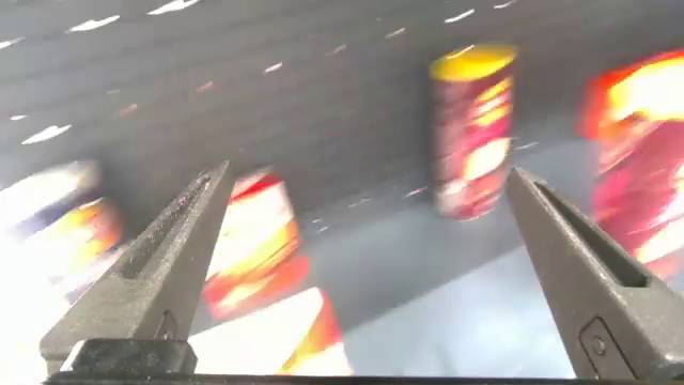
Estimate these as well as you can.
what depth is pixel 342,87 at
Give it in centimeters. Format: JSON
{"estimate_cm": 40.7}
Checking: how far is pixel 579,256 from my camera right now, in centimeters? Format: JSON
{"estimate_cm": 8.3}
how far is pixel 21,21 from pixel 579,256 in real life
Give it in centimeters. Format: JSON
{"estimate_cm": 39.8}
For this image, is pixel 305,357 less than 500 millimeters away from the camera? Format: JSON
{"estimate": true}
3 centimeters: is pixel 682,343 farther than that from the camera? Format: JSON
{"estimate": true}
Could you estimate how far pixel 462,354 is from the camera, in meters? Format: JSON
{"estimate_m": 0.312}
